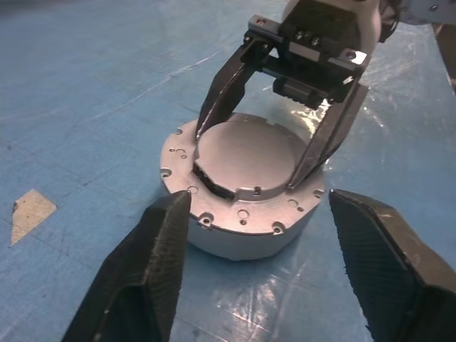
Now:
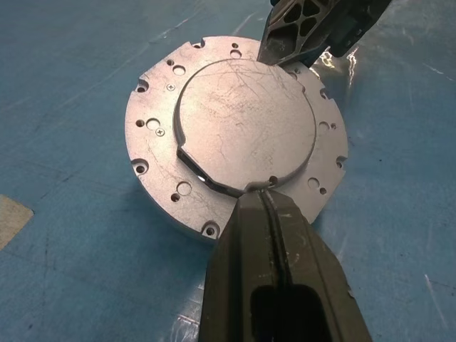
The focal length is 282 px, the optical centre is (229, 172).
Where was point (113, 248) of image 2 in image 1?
[116, 245]
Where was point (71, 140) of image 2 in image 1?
[93, 151]
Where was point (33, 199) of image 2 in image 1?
[57, 196]
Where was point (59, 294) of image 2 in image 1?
[69, 275]
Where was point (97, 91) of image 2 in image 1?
[121, 112]
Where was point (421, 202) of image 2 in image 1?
hidden
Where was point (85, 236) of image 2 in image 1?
[95, 232]
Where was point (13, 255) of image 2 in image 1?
[36, 238]
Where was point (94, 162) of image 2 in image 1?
[110, 172]
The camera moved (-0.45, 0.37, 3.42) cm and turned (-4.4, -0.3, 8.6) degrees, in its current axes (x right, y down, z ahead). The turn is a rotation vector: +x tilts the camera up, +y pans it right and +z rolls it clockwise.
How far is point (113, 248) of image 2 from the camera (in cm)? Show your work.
Same point in image 1: (116, 245)
Lens distortion: small
With the camera's turn undone = (116, 245) rotated by (4.4, 0.3, -8.6) degrees = (130, 238)
Shift in x = 130 - 113 = 17 px
Pixels from centre = 130 - 229 = -99 px
Depth = (focal length · move right - pixels from centre · move ahead) / shift = (282 · (-0.45) - (-99) · 3.42) / 17 = (-126.9 - (-338.58)) / 17 = 211.68 / 17 = 12.5 cm
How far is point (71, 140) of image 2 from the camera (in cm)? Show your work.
Same point in image 1: (93, 151)
Lens distortion: small
With the camera's turn undone = (93, 151) rotated by (4.4, 0.3, -8.6) degrees = (91, 150)
Shift in x = 91 - 71 = 20 px
Pixels from centre = 91 - 229 = -138 px
Depth = (focal length · move right - pixels from centre · move ahead) / shift = (282 · (-0.45) - (-138) · 3.42) / 20 = (-126.9 - (-471.96)) / 20 = 345.06 / 20 = 17.3 cm
